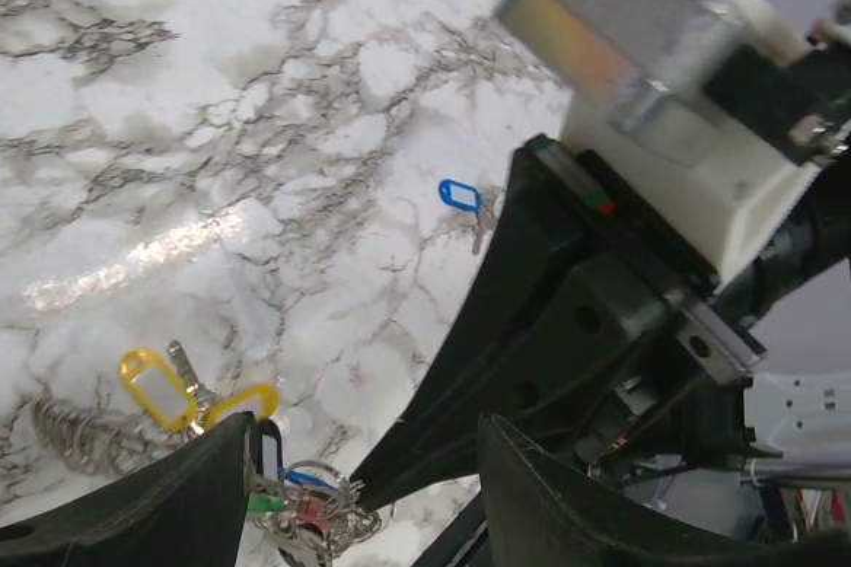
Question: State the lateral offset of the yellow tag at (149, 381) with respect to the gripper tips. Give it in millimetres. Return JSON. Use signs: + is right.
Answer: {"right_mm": -121}

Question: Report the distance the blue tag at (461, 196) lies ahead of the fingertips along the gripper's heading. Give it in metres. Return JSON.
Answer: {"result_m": 0.334}

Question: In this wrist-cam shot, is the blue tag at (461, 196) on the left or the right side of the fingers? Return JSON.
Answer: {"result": "right"}

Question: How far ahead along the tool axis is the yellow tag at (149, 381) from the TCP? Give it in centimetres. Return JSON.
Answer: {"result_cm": 10.1}

